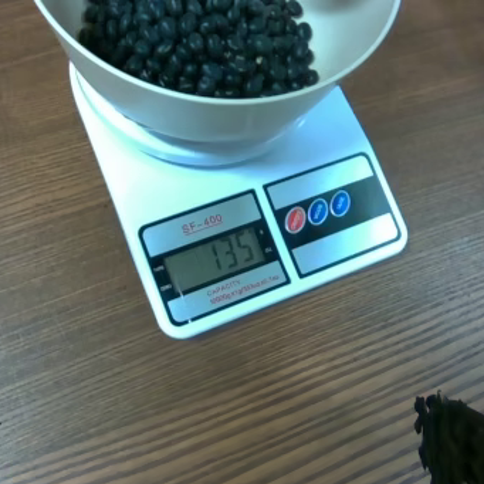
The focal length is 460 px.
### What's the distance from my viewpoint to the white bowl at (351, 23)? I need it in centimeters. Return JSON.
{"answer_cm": 23.4}

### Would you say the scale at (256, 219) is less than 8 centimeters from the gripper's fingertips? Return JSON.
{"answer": false}

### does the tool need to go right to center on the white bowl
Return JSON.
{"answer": true}

